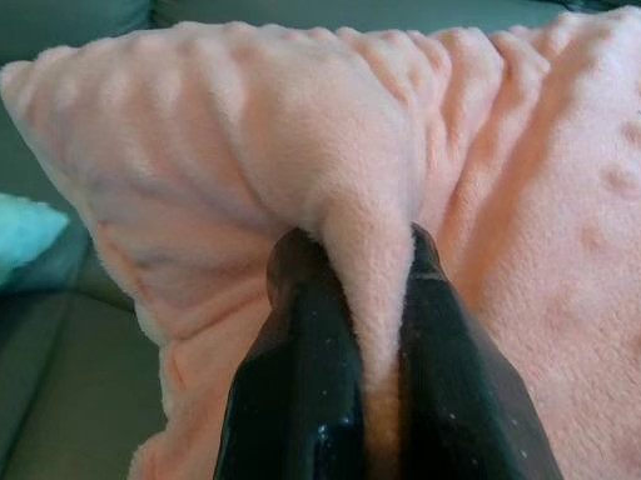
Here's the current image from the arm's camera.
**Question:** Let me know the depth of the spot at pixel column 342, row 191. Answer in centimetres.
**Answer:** From where the picture was taken, the spot at pixel column 342, row 191 is about 7.8 cm away.

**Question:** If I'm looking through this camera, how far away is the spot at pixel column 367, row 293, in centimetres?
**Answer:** The camera sees the spot at pixel column 367, row 293 at a depth of 6.7 cm.

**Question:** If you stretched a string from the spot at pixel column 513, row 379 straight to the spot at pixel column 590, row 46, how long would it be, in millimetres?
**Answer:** Going straight from the spot at pixel column 513, row 379 to the spot at pixel column 590, row 46 covers 124 mm.

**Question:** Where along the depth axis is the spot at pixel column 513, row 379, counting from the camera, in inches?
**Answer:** From where the picture was taken, the spot at pixel column 513, row 379 is about 2.5 in away.

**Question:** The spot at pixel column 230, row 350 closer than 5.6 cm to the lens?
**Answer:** No

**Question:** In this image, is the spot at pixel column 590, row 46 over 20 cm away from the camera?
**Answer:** No

